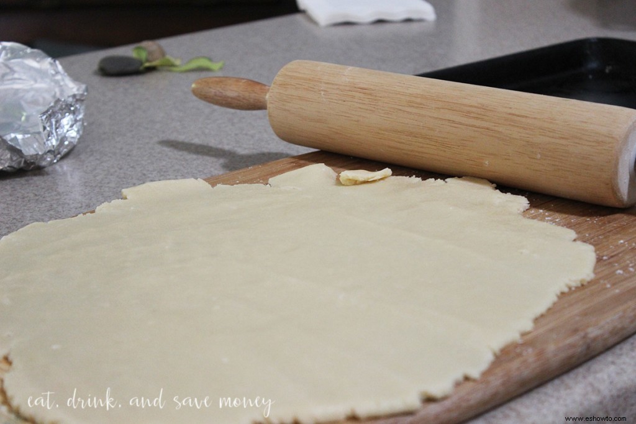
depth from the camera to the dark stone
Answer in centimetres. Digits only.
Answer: 117.0
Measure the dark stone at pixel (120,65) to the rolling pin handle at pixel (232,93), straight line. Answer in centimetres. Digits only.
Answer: 30.0
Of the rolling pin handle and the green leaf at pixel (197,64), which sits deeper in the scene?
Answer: green leaf
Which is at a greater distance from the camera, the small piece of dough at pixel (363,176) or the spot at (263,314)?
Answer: small piece of dough at pixel (363,176)
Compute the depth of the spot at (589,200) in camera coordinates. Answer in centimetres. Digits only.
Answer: 78.0
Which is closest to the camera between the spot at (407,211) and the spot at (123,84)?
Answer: spot at (407,211)
